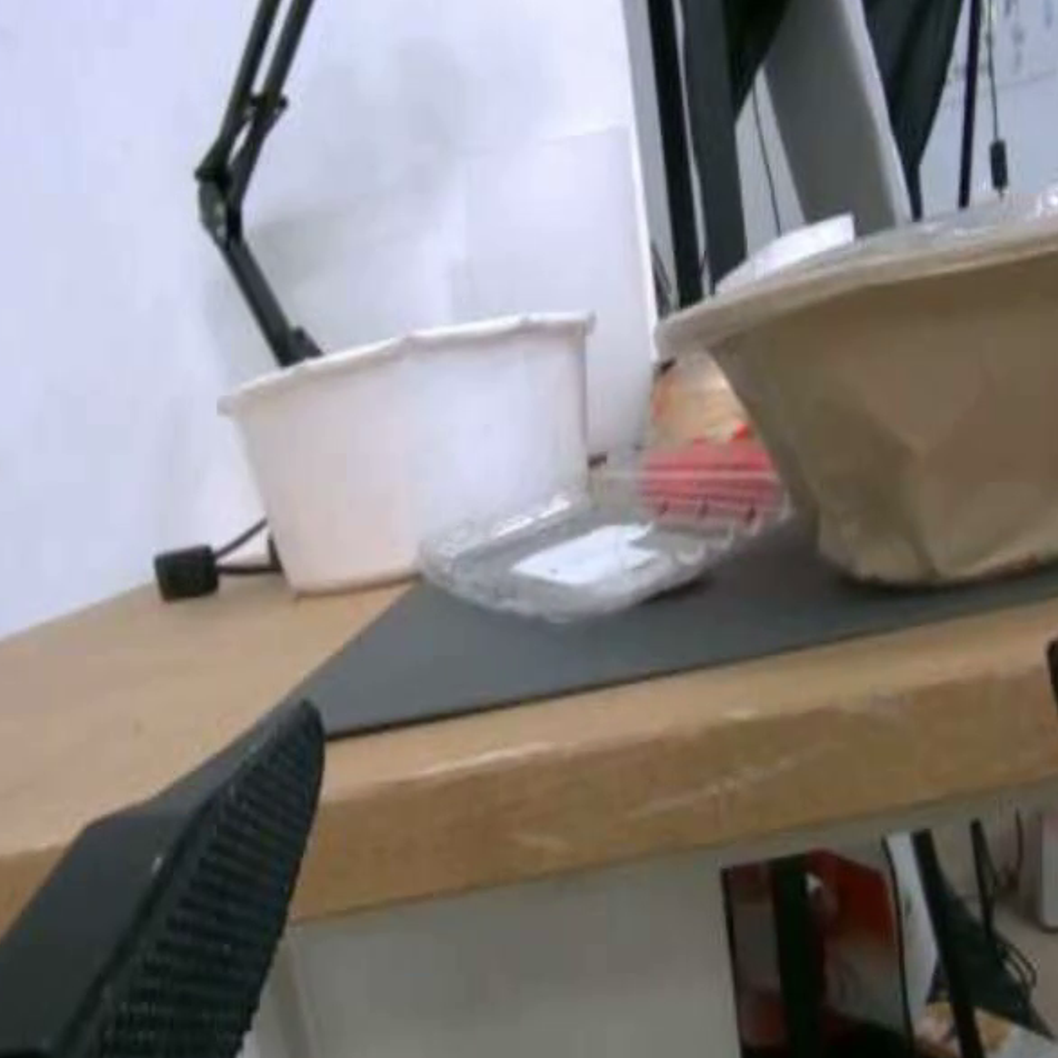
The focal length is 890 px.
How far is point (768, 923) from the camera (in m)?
1.24
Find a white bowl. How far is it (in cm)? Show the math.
Location: (423, 434)
Opposite edges: (261, 493), (584, 409)
Size in the image = √((584 - 261)² + (493 - 409)²) = 334 px
True size ≈ 18.6 cm
Depth = focal length × true size / size in the image = 890 × 18.6 / 334 = 49.6 cm
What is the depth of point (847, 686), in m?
0.20
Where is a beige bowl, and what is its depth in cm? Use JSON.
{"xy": [1001, 389], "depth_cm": 20.9}
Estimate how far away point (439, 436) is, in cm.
45.8
